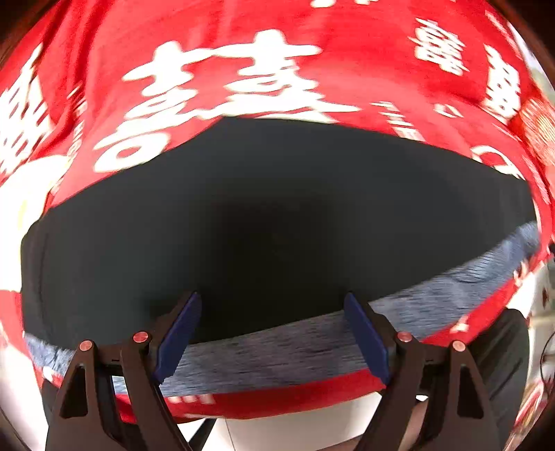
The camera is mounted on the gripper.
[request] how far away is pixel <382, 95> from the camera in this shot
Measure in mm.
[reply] 263
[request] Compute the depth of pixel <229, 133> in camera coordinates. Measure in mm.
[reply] 160
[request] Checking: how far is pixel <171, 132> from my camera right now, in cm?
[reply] 21
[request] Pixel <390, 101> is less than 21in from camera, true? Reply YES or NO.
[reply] YES
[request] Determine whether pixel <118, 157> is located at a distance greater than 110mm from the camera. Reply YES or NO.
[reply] YES
